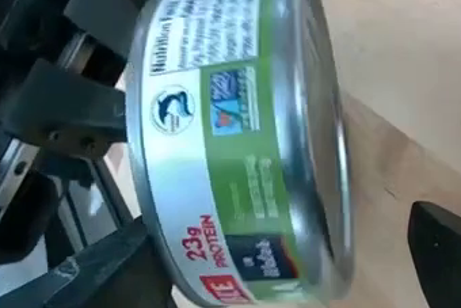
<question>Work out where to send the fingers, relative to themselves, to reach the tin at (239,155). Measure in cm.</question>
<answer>left 1.4, up 2.8 and back 2.5</answer>
